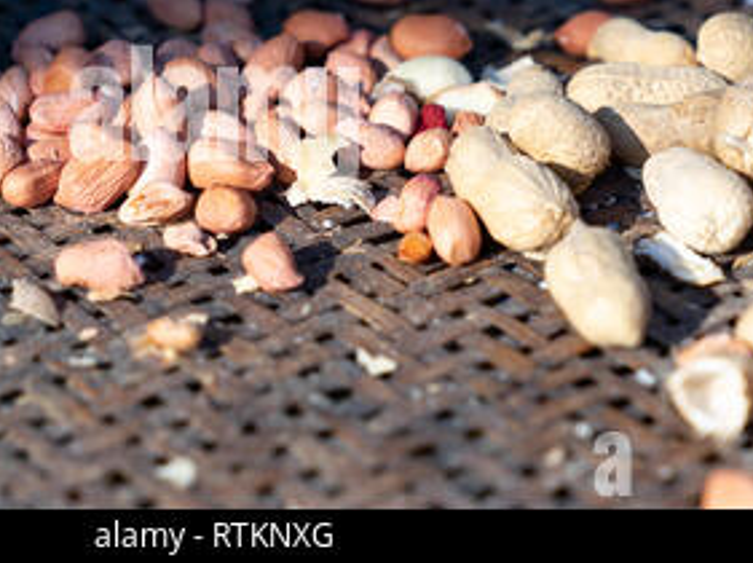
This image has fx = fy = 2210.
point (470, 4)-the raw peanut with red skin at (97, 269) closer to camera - the raw peanut with red skin at (97, 269)
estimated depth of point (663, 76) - 40 cm
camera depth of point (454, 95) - 41 cm
